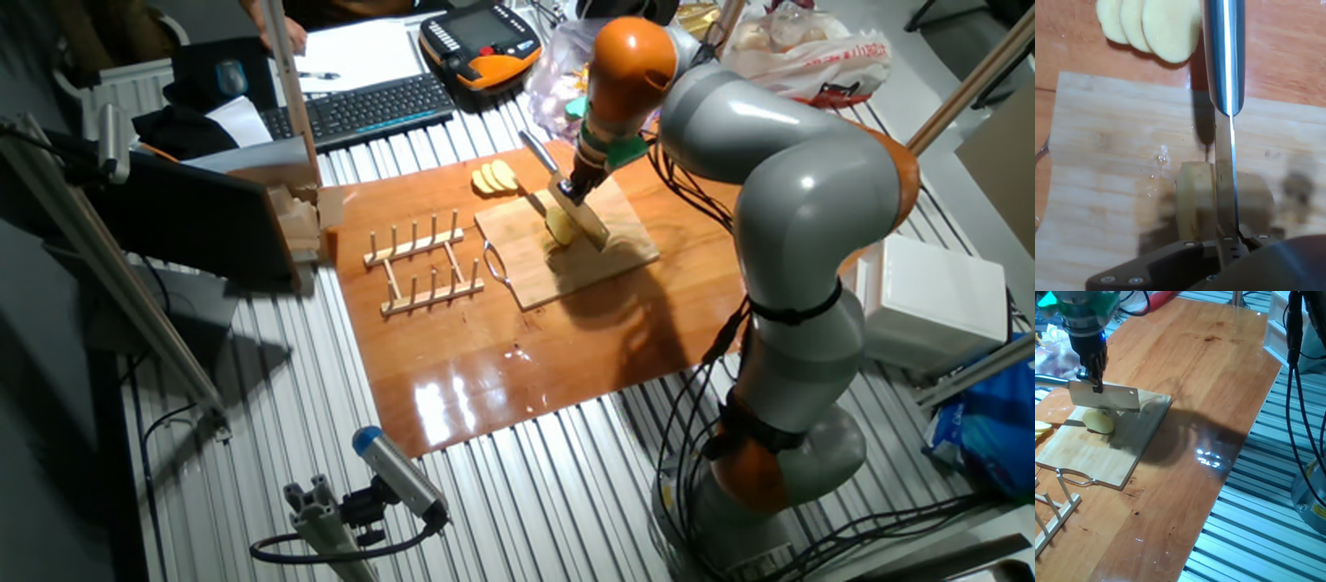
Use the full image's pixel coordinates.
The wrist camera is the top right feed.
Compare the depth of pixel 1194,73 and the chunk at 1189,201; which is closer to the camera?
the chunk at 1189,201

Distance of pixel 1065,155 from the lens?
14.0 inches

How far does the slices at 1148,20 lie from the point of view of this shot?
13.2 inches

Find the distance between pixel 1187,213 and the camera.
11.7 inches

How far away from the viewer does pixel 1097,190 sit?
14.0 inches

